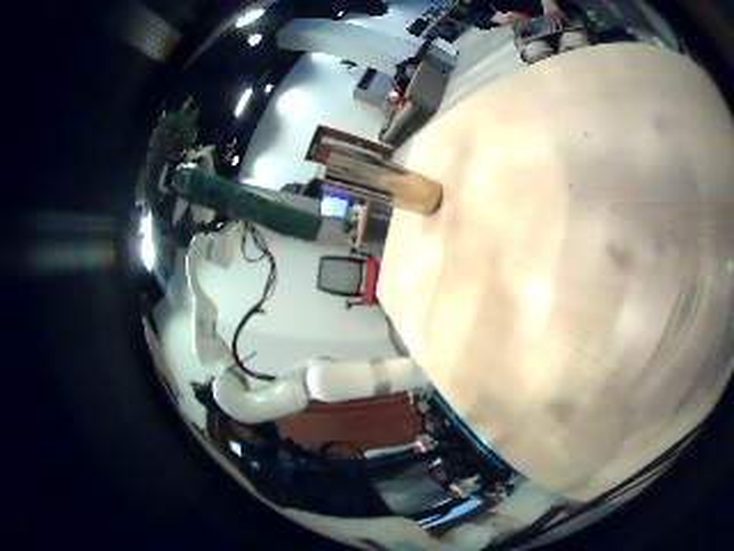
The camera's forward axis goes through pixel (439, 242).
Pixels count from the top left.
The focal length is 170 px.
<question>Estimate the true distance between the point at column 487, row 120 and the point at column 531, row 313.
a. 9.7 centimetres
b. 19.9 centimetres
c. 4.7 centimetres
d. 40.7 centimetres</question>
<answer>d.</answer>
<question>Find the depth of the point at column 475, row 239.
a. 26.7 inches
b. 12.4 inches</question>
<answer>b.</answer>
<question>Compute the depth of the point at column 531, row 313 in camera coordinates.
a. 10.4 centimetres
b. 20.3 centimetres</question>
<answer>b.</answer>
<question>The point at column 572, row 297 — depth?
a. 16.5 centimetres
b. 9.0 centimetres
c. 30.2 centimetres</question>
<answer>a.</answer>
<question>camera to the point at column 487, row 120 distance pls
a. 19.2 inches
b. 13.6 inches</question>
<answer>b.</answer>
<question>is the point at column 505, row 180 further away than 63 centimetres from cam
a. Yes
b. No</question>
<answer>b.</answer>
